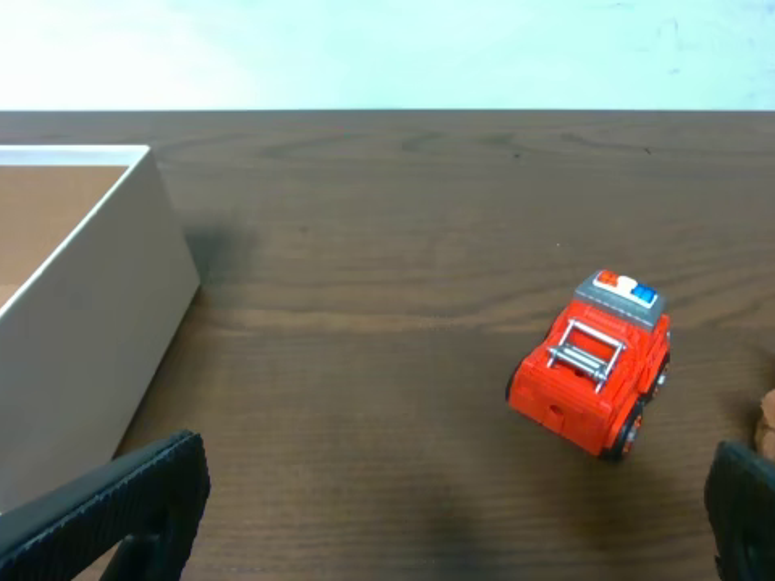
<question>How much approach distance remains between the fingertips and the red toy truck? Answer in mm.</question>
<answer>125 mm</answer>
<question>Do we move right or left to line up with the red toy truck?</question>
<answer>right</answer>
